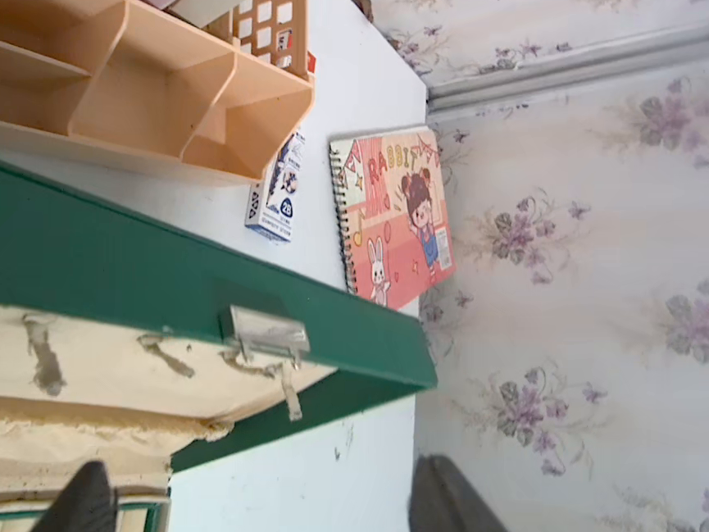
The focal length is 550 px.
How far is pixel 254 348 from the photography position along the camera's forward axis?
148mm

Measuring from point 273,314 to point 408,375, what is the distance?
0.080 m

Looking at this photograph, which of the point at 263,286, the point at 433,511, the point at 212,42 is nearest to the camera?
the point at 433,511

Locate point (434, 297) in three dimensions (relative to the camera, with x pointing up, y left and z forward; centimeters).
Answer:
(-3.6, -10.9, 84.5)

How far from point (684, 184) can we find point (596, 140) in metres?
0.110

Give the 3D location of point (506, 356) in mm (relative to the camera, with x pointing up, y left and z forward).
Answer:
(-103, -189, 786)

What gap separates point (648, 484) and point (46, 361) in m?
0.693

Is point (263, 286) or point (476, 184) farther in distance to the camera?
point (476, 184)

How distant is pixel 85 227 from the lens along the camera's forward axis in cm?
11.6

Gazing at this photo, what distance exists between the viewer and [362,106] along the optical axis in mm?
637

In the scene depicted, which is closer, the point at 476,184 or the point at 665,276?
the point at 665,276

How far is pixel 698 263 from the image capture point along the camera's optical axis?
2.320ft

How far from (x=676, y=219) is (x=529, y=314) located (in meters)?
0.199

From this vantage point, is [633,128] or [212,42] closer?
[212,42]

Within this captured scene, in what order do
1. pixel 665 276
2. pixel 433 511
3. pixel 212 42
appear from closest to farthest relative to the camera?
pixel 433 511
pixel 212 42
pixel 665 276

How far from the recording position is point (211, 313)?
14.2 centimetres

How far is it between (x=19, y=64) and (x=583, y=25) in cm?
69.5

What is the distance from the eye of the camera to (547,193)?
2.614 ft

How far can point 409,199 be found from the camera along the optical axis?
0.722m

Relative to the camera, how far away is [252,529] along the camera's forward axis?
18.13 inches

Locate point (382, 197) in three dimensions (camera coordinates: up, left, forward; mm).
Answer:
(78, -28, 654)

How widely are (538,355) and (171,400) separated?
1.993 feet

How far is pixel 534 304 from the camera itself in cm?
78.2
